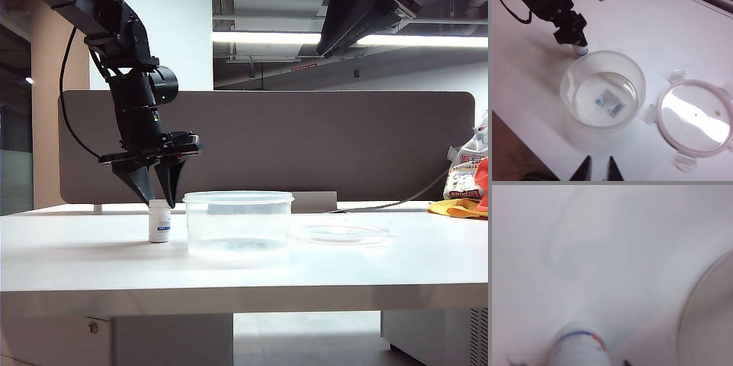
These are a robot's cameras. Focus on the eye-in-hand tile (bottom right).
From the viewpoint of this photo, the bottle seen at (581, 357) is 10 cm away.
The z-distance from the camera to pixel (719, 230) is 15 cm.
Relative to the camera, pixel (517, 234) sits at a depth of 14 cm.
Pixel (640, 233) appears at a camera distance of 15 cm.
From the bottle seen at (581, 357) to pixel (719, 230) it is 11 cm.
